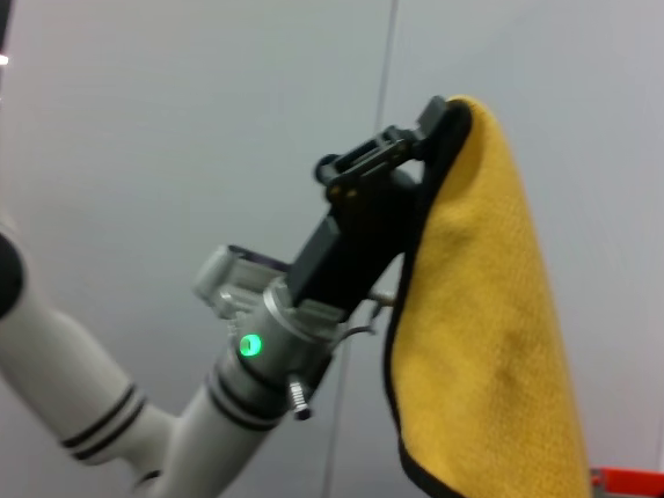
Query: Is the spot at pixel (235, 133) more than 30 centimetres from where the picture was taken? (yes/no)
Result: yes
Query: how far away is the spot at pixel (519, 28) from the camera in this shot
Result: 85.0 centimetres
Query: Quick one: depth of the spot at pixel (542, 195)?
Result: 86.0 centimetres
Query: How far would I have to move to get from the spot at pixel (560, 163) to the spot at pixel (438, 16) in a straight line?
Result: 23.2 centimetres
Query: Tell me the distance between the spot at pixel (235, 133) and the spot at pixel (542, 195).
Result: 37.8 centimetres
